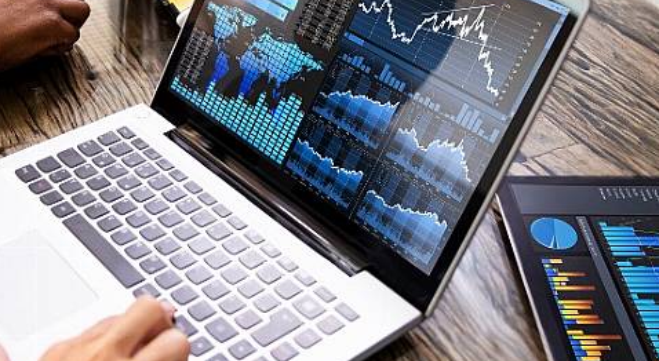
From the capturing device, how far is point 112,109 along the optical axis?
92 centimetres

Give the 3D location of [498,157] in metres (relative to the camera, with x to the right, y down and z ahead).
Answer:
(0.12, -0.02, 0.63)

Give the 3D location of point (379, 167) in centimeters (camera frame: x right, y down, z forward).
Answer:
(4, -1, 70)

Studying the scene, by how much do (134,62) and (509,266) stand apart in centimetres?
49

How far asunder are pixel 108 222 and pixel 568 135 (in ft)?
1.48

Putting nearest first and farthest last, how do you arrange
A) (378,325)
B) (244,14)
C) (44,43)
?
(378,325) → (244,14) → (44,43)

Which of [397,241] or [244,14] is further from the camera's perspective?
[244,14]

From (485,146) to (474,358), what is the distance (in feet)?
0.50

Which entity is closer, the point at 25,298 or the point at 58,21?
the point at 25,298

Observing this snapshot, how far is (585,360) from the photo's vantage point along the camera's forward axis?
0.65 meters

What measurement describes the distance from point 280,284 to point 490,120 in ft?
0.64

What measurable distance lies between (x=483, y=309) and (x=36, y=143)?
1.48ft

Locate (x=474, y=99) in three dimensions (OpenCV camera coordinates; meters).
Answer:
(0.10, -0.06, 0.65)

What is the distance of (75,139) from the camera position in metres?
0.84

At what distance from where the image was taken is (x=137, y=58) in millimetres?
1012

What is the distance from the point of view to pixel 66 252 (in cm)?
72

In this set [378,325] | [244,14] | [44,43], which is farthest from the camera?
[44,43]

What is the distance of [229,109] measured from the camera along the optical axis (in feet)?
2.67

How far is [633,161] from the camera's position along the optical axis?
0.86 m

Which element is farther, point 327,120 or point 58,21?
point 58,21

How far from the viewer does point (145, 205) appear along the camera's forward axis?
76 cm

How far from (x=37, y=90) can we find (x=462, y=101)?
1.67 ft

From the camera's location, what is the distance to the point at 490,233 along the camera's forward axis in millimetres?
778
